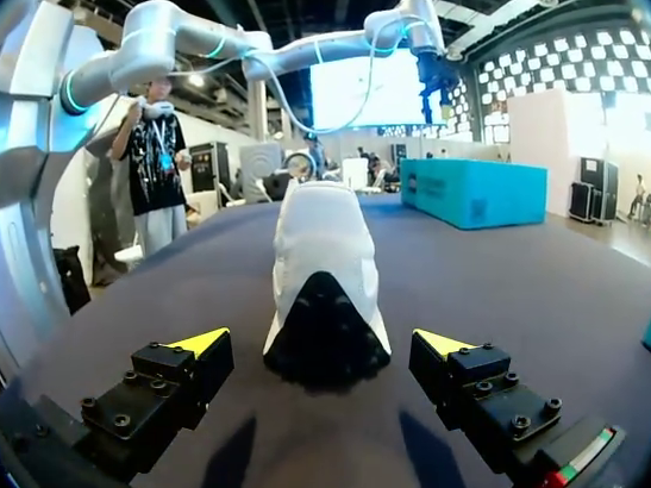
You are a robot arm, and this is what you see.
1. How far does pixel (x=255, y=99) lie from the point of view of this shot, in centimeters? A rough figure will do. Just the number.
511
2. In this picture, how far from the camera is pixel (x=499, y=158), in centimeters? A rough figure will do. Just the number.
463
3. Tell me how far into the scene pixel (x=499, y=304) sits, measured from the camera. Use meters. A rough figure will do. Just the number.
0.21
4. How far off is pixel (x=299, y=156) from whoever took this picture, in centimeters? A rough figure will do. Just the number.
325
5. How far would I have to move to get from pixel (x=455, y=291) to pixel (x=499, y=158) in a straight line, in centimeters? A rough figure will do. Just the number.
626
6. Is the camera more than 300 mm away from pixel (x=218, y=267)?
Yes
